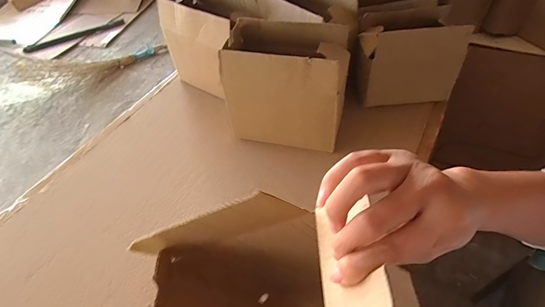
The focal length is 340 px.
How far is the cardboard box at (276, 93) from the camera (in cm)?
67.3
